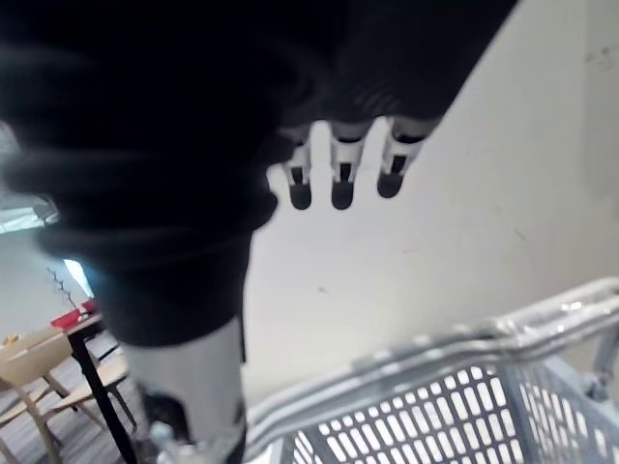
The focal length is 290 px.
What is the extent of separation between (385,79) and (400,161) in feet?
0.277

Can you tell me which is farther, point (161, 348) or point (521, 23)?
point (521, 23)

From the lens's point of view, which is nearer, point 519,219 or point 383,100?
point 383,100

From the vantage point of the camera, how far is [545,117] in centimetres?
38.5

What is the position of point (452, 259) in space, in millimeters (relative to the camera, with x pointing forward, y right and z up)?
(460, 237, -25)

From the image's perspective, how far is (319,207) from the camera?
485 millimetres

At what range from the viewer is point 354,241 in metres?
0.488

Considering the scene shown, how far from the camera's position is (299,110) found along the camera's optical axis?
0.064 meters

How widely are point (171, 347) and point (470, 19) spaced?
92mm

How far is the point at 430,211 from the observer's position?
0.451 meters

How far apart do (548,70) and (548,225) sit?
0.206 metres

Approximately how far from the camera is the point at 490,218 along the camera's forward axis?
0.434 metres

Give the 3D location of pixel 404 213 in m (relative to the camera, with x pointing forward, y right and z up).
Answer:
(0.459, 0.162, 0.048)

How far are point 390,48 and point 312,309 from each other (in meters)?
0.499

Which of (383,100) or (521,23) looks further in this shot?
(521,23)

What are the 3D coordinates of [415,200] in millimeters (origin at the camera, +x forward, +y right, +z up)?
(451, 176, 66)

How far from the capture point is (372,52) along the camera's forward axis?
0.061 metres

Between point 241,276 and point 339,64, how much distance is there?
52mm

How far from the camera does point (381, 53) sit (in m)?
0.062

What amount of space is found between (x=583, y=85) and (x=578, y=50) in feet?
0.141

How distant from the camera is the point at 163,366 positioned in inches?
2.56
